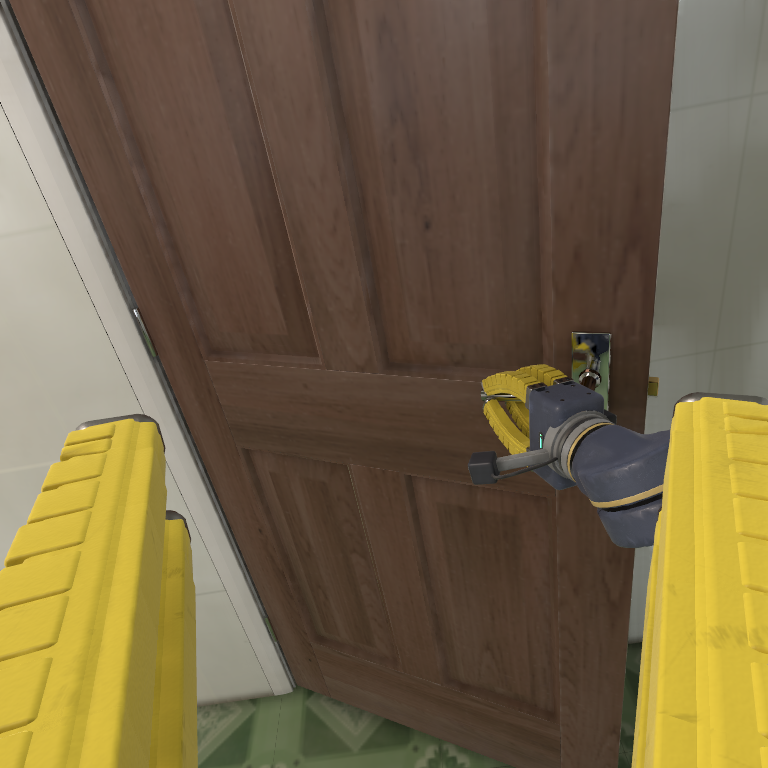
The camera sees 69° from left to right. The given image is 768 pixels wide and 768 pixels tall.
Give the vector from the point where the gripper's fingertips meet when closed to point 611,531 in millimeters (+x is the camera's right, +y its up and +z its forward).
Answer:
(173, -93, 296)

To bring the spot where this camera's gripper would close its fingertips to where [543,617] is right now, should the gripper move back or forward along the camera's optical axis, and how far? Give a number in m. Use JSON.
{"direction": "forward", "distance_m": 0.794}

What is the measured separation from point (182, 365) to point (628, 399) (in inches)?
27.97

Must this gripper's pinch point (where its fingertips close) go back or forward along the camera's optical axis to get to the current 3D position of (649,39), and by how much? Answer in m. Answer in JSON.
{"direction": "forward", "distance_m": 0.329}

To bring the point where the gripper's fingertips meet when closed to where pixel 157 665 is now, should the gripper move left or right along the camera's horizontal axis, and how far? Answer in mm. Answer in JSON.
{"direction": "left", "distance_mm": 50}

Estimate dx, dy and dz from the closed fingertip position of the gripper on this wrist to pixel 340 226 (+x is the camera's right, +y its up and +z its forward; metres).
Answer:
(-0.061, 0.220, 0.549)

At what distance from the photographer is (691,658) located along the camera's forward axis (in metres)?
0.07

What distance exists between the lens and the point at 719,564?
0.260ft

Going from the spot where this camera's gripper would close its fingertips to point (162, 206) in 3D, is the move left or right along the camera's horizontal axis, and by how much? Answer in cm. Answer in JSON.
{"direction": "left", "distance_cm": 32.9}

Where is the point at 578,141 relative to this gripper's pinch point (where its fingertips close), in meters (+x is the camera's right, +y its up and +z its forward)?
(0.180, 0.257, 0.391)

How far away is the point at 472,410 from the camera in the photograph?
758 mm

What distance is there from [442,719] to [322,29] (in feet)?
4.32

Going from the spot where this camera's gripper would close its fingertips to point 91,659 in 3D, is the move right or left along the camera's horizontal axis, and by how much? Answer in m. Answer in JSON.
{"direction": "left", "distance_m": 0.045}

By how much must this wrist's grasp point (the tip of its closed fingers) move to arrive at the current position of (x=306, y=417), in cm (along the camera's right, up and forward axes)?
(-13.2, -3.0, 76.1)

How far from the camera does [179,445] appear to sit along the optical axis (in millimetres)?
1062

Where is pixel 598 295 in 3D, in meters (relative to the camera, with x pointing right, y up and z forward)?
(0.233, 0.096, 0.605)

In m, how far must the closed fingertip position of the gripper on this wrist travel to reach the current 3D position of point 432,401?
0.64

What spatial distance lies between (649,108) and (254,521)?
96.7cm

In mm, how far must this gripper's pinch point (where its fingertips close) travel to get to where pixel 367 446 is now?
742

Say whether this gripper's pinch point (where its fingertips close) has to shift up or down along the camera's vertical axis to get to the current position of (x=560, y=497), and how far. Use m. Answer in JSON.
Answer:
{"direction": "down", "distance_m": 0.133}
